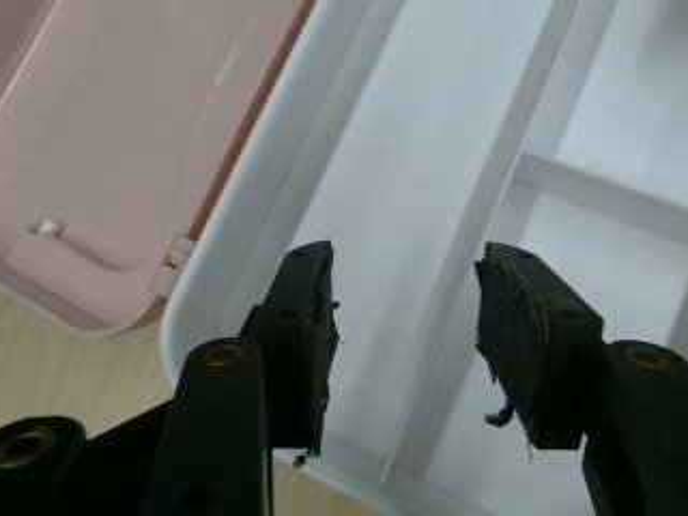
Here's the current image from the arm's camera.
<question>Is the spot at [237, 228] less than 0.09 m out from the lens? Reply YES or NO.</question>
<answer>NO.</answer>
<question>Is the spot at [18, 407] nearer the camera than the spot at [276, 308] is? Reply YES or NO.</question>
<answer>NO.</answer>
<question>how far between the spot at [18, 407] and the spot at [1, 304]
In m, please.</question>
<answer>0.067 m.</answer>
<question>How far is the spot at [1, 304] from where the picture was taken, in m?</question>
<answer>0.310 m.</answer>
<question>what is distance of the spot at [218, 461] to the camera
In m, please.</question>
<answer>0.054 m.</answer>
